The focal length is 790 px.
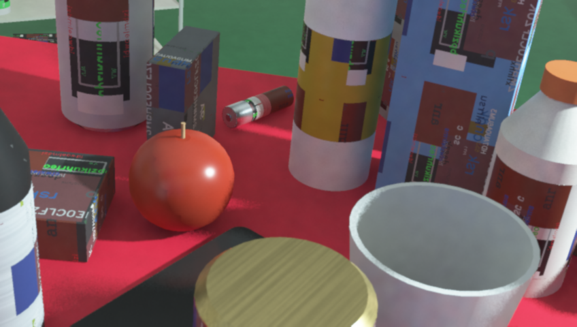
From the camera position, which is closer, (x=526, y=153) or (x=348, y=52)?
(x=526, y=153)

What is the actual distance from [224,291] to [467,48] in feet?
0.849

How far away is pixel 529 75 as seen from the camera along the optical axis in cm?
232.5

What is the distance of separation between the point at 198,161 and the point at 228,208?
0.068 metres

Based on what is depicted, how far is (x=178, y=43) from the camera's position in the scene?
1.810ft

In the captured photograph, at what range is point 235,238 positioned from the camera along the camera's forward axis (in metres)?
0.496

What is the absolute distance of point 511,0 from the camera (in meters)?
0.450

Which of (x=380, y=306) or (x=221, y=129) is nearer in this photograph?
(x=380, y=306)

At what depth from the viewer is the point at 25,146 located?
1.190 ft

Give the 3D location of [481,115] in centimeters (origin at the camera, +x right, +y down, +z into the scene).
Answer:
(11.9, -2.9, 48.8)

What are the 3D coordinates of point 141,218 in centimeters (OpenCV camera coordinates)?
(-9.6, 3.6, 51.9)

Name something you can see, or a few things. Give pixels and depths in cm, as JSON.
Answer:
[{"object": "bottle", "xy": [541, 172], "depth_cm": 44.1}, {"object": "battery", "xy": [257, 106], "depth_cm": 63.7}, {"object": "box", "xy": [184, 83], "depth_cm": 52.4}]

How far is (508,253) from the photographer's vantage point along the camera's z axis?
384 millimetres

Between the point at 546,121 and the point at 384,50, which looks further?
the point at 384,50

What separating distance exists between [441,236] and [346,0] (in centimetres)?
16.9

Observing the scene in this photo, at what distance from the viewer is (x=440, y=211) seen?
0.405 meters

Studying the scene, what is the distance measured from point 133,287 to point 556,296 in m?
0.255

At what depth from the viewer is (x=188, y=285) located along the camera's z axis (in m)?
0.453
